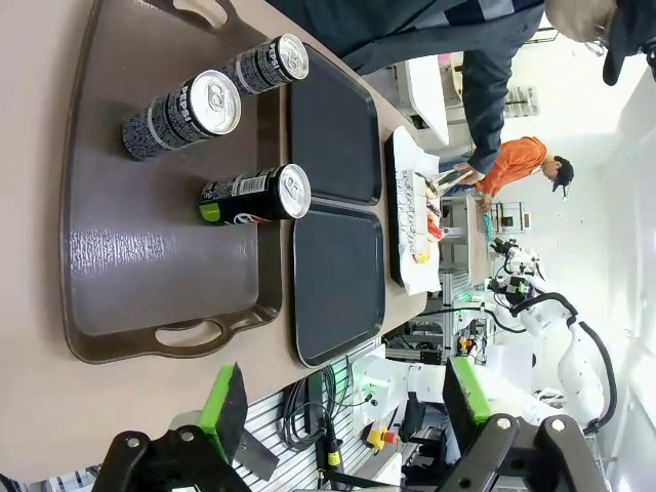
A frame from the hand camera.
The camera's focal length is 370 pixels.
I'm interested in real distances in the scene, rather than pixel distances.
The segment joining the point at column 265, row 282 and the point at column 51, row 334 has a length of 278 millimeters.
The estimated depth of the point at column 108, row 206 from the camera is 295 millimeters.
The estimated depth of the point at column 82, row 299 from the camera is 271 millimeters.
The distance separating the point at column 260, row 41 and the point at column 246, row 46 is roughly 23 millimeters.
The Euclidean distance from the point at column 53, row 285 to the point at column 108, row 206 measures 88 millimeters.
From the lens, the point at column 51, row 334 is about 243 millimeters away.
